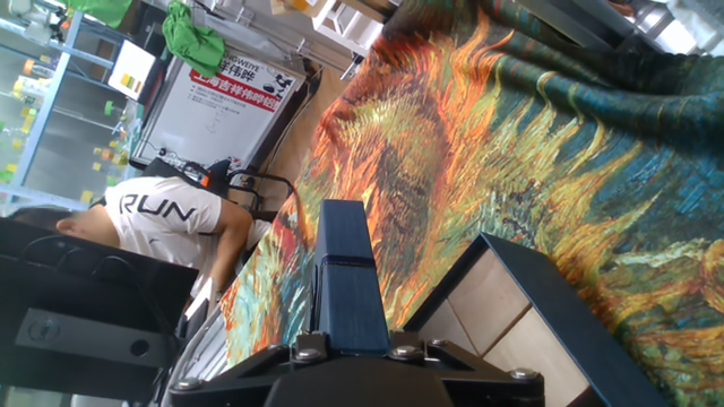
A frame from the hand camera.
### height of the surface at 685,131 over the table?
Approx. 1.0 inches.

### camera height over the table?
Approx. 13.6 inches.

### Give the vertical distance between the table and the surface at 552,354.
Approx. 2.4 inches.

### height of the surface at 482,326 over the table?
Approx. 2.5 inches.

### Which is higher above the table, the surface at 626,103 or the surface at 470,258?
The surface at 470,258.

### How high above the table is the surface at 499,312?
Approx. 2.5 inches.

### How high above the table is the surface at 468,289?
Approx. 2.5 inches.

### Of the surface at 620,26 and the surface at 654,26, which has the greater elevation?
The surface at 620,26.

